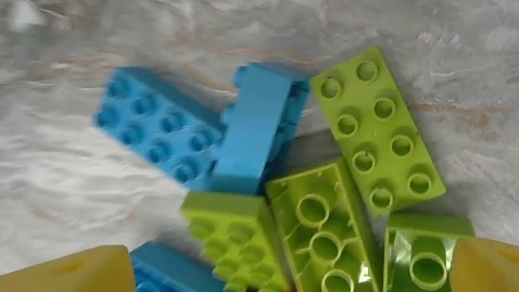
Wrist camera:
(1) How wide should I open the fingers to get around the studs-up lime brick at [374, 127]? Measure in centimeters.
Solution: 3.1 cm wide.
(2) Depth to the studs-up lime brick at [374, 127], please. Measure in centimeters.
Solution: About 17.0 cm from the camera.
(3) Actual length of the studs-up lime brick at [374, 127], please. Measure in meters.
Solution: 0.063 m, roughly.
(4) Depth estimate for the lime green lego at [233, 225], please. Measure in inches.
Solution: The lime green lego at [233, 225] sits about 6.1 in away.
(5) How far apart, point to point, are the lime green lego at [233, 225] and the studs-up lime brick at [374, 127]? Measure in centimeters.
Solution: roughly 6.6 cm
